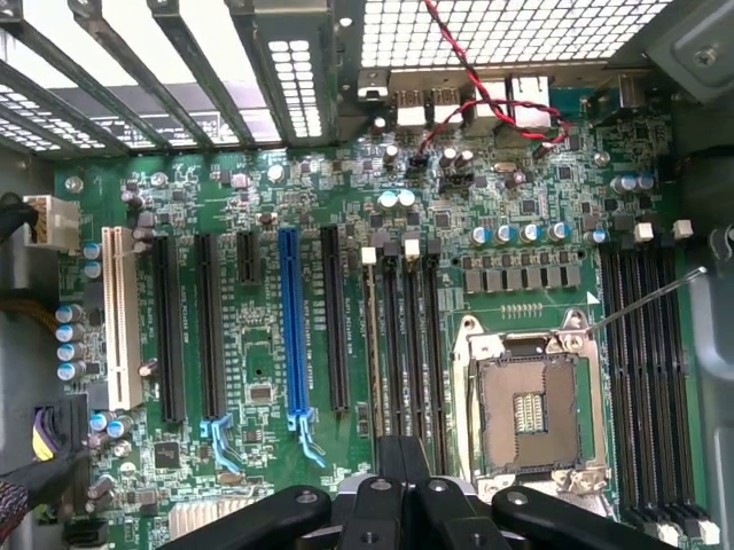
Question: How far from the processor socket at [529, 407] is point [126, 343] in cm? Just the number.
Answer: 20.1

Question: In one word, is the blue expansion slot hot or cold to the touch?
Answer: Unknown

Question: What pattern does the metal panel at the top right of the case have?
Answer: It has a grid of small holes, like a mesh.

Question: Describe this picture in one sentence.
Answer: A black gripper reaches over a green computer motherboard inside a metal case, with expansion slots on the left, memory slots, and an open processor socket on the right.

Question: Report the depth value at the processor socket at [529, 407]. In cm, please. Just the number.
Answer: 23.1

